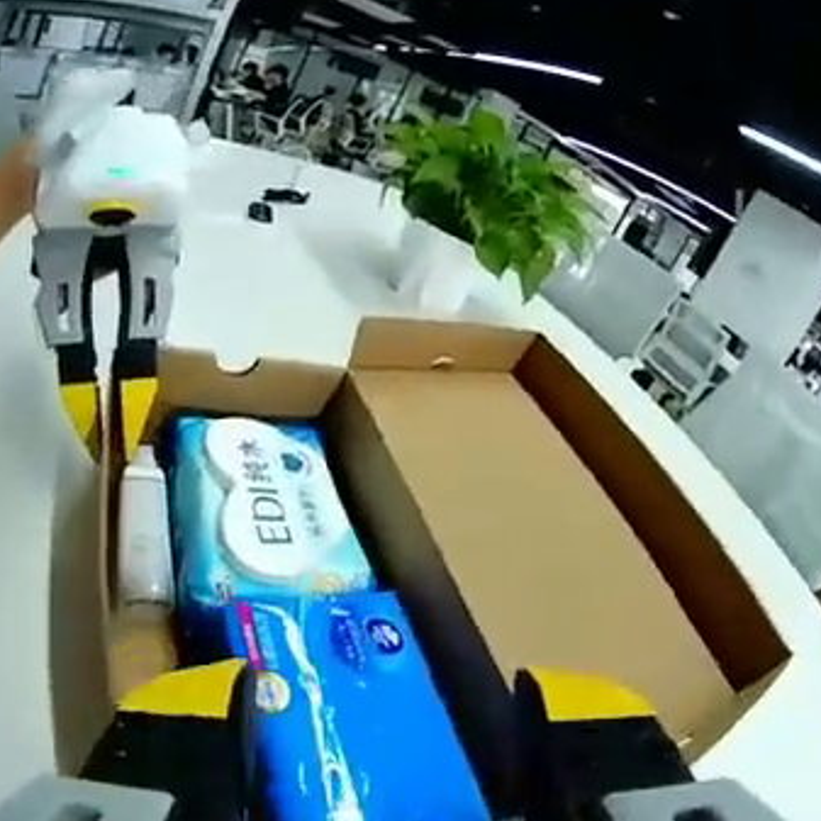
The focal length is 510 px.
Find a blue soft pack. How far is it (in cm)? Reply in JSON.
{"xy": [259, 517], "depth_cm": 25.8}
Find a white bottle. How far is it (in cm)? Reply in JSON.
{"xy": [144, 559], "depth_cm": 24.4}
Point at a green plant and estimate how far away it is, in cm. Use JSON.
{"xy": [503, 198], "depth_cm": 65.7}
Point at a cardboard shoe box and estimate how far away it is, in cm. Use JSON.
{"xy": [534, 542], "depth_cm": 26.9}
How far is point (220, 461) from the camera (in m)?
0.28
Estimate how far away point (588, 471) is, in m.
0.33
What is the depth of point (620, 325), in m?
1.68
